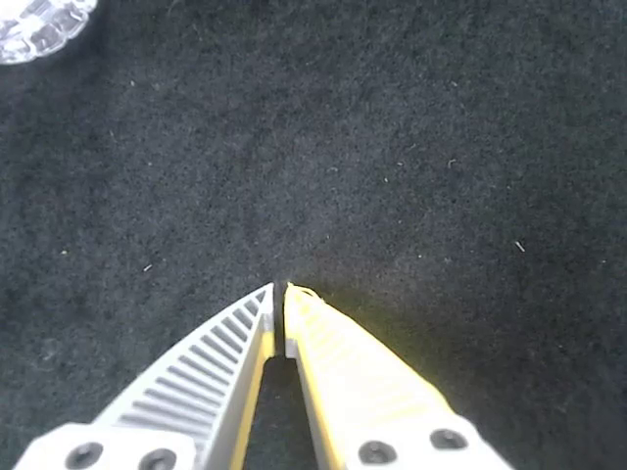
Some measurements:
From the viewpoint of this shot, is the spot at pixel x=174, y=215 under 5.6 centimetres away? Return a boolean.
False
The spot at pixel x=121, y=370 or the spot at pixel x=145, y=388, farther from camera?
spot at pixel x=121, y=370
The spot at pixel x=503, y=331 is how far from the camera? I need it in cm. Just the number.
13.5
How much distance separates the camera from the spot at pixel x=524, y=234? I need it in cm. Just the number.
13.8
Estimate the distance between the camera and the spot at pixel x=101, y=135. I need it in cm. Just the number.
13.5
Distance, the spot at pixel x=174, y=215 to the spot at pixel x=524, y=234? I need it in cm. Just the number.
10.7
